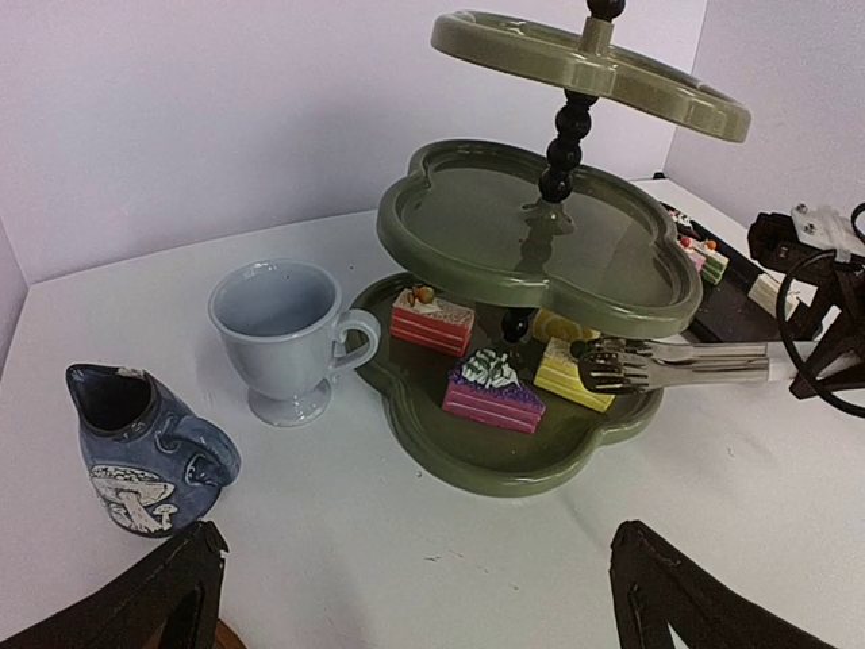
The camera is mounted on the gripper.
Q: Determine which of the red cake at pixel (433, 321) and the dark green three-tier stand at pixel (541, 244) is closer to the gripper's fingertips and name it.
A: The dark green three-tier stand.
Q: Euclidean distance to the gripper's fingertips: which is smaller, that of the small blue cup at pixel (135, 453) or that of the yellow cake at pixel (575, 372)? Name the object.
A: The small blue cup.
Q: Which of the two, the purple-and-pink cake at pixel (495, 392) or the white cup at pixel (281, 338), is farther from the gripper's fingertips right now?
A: The purple-and-pink cake.
